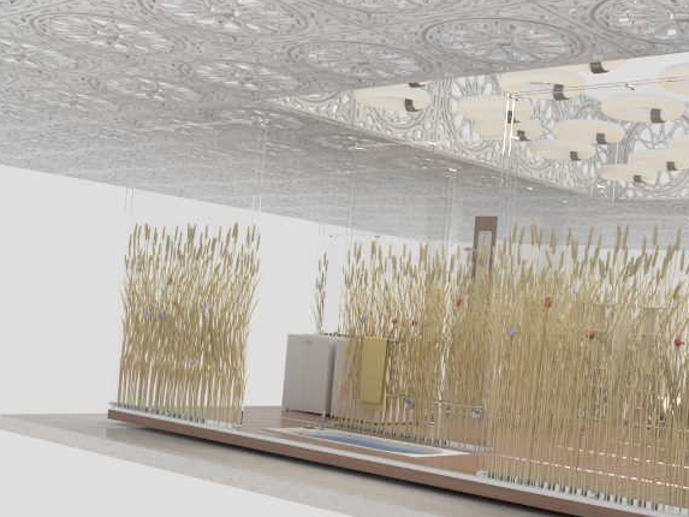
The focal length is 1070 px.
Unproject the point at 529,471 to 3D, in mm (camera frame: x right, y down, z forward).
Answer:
(1202, 1385, 6813)

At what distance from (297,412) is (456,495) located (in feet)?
12.6

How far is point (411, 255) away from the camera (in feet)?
30.6

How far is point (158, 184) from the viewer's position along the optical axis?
32.3 ft

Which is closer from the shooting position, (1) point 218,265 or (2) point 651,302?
(2) point 651,302

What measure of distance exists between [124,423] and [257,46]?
14.3 feet

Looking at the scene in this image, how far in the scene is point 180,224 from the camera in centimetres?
957

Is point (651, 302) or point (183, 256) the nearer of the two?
point (651, 302)

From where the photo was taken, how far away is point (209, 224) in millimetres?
9299

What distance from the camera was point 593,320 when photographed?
661cm

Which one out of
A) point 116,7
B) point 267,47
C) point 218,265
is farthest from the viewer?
point 218,265

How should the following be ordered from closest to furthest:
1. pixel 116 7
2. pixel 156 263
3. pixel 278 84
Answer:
pixel 116 7, pixel 278 84, pixel 156 263

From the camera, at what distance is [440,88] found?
1110cm

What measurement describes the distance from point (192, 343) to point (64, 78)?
2452mm

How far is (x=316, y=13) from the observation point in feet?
21.3

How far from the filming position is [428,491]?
7.40m

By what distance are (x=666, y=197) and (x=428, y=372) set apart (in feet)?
10.7

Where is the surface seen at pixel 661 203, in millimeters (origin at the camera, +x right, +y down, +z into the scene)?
(1913, -331, 6375)

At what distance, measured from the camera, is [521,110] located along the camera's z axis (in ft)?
23.5

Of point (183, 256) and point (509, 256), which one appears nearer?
point (509, 256)

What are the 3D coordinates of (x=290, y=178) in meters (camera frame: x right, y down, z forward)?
(-0.71, -1.04, 14.15)

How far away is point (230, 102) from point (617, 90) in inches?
153

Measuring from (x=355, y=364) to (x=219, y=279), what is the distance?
149cm
